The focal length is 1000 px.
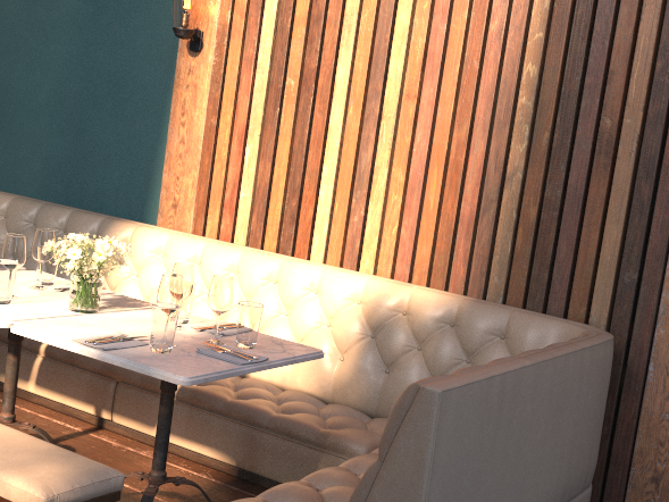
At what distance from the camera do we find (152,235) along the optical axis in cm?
525

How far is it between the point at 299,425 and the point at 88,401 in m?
1.15

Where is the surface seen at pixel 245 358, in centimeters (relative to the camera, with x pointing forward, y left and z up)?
(342, 30, -36)

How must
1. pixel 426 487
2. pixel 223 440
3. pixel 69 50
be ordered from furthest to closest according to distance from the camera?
pixel 69 50 > pixel 223 440 > pixel 426 487

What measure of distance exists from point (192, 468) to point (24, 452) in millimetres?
1286

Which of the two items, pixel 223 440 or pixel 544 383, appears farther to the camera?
pixel 223 440

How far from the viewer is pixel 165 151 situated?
5.53m

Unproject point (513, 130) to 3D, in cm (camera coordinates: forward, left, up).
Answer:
(434, -78, 53)

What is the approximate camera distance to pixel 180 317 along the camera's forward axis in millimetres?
3878

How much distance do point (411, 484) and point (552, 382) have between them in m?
0.84

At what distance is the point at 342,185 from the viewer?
4.83 meters

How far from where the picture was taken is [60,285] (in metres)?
4.35

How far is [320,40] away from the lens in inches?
192

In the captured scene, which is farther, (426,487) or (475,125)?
(475,125)

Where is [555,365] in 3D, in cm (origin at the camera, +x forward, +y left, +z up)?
(331, -74, -38)

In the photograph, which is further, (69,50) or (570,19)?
(69,50)

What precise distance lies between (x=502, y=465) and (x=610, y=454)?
1335 mm

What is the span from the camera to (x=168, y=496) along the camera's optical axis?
155 inches

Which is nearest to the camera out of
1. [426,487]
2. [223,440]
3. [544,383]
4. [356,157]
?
[426,487]

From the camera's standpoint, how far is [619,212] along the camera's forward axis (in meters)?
4.08

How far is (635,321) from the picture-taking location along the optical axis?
13.3ft

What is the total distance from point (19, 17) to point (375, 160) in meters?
2.66

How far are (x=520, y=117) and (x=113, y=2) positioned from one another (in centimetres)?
260
